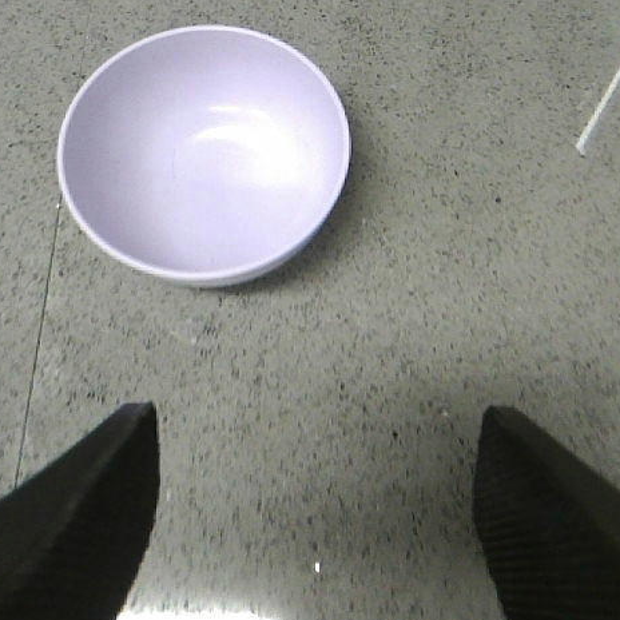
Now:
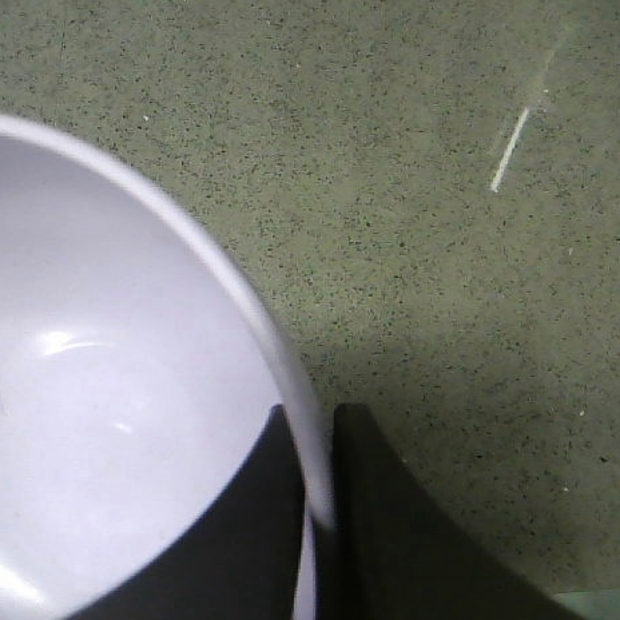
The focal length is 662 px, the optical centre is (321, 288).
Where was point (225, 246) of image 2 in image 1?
hidden
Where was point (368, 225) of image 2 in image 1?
[456, 174]
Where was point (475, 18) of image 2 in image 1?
out of view
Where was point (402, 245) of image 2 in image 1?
[499, 200]
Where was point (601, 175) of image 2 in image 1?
out of view
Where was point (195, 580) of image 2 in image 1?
on the gripper
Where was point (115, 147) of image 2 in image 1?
hidden
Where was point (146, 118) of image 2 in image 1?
hidden
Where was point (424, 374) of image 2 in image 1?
[521, 363]
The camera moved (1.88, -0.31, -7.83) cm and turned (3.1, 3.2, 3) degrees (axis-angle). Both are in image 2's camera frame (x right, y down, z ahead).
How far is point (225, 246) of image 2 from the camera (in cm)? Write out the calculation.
Same point in image 1: hidden, so can't triangulate
Depth by eye ≈ 43.6 cm
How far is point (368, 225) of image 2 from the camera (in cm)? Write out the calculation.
Same point in image 1: (456, 174)
Lens distortion: small
Without the rotation = (456, 174) rotated by (-3.1, -3.2, -3) degrees = (412, 206)
Shift in x = 412 - 368 = 44 px
Pixels from centre = 412 - 321 = 91 px
Depth = (focal length × move right - pixels from centre × move ahead) / shift = (662 × 1.88 - 91 × (-7.83)) / 44 = (1244.56 - (-712.53)) / 44 = 1957.09 / 44 = 44.5 cm
